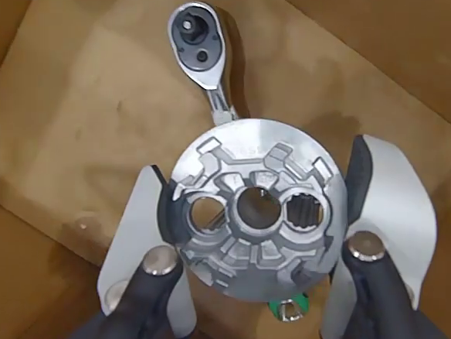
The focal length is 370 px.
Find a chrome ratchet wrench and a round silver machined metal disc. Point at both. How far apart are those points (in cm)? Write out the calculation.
Chrome ratchet wrench: pixel (199, 42), depth ≈ 19.7 cm
Round silver machined metal disc: pixel (253, 213), depth ≈ 11.1 cm
Gap in the image plane ≈ 8.5 cm
Depth gap = 19.7 - 11.1 = 8.6 cm
Distance = √(gap in the image plane² + depth gap²) = √(8.5² + 8.6²) = 12.1 cm
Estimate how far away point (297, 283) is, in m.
0.109
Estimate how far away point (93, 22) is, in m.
0.218
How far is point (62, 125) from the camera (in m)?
0.236
